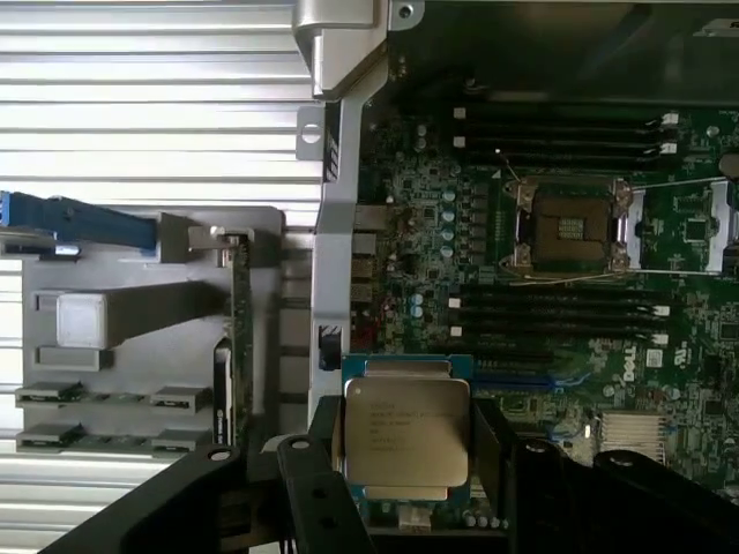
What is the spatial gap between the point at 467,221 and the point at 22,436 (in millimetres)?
388

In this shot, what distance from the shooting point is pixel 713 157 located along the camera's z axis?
33.4 centimetres

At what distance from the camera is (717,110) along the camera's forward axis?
1.091 feet

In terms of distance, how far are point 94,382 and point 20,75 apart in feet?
0.865

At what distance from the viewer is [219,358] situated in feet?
0.966

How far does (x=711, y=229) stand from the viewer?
0.291m

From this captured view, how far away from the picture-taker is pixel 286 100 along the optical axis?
36.3 centimetres

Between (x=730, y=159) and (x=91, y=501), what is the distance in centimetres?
57.1

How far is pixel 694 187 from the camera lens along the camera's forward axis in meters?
0.335

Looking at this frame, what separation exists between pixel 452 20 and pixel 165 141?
10.31 inches

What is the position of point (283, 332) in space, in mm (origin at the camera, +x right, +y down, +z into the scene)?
(-69, 41, 371)

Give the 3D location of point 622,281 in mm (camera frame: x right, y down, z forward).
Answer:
(191, -1, 339)

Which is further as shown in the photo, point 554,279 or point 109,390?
point 109,390

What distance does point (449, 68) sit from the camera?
0.923 ft

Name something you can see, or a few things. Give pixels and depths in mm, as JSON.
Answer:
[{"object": "small square silver-topped cpu", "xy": [407, 428], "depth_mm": 135}]

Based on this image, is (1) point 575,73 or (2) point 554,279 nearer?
(1) point 575,73

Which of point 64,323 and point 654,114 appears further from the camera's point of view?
point 654,114

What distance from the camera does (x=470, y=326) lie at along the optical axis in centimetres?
34.3
